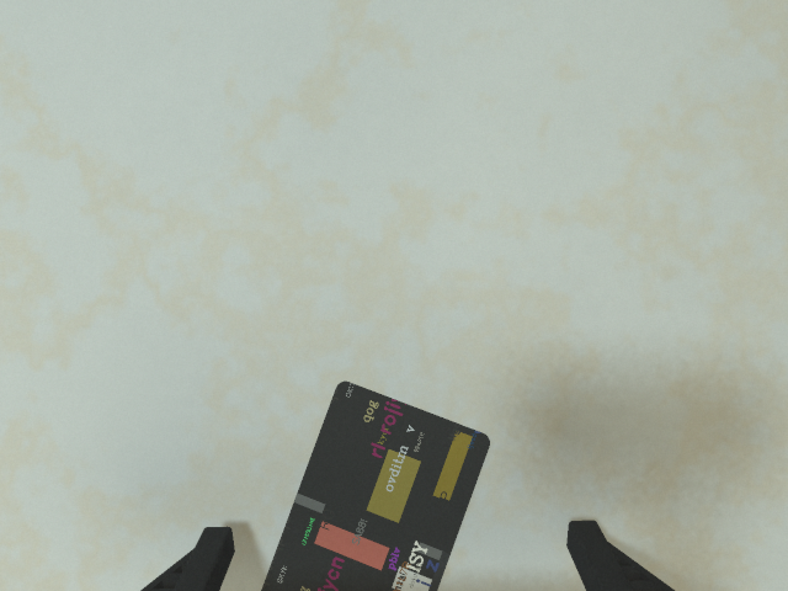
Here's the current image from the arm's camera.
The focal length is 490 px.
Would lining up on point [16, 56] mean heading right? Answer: no
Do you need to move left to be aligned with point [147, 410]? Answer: yes
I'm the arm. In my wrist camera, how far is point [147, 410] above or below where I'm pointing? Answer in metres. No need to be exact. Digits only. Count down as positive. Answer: -0.03
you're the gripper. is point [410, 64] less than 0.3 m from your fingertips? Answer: yes
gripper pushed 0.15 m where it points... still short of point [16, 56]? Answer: no
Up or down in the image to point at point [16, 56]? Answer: up
